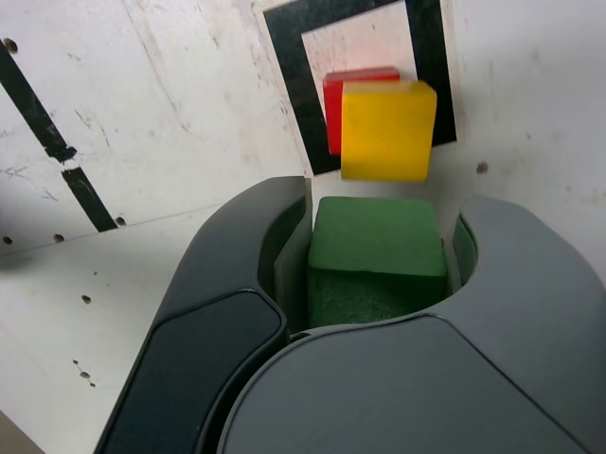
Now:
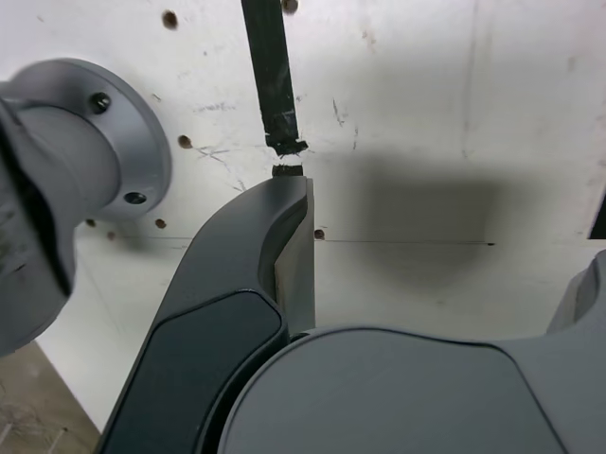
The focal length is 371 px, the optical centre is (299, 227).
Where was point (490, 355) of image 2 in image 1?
on the gripper
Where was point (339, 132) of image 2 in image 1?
[92, 134]
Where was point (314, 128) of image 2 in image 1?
[74, 134]
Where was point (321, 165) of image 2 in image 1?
[93, 163]
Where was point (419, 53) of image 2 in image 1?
[113, 59]
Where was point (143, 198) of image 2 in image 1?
out of view
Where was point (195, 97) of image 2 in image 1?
out of view
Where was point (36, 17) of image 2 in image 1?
out of view
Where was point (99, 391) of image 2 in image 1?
[31, 414]
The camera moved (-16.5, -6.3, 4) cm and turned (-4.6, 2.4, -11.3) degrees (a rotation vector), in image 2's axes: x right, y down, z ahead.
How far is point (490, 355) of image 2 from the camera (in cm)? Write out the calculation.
Match in image 1: it moves with the camera, so can't triangulate
Depth by eye ≈ 5.7 cm
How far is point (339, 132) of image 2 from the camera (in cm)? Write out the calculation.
Match in image 1: (92, 134)
Lens distortion: small
Corrected for the turn = (92, 134) rotated by (4.6, -2.4, 11.3) degrees = (92, 56)
Shift in x = 92 - 339 = -247 px
Pixels from centre = 92 - 299 = -207 px
Depth = (focal length × move right - pixels from centre × move ahead) / shift = (371 × (-16.5) - (-207) × 4) / (-247) = (-6121.5 - (-828)) / (-247) = -5293.5 / (-247) = 21.4 cm
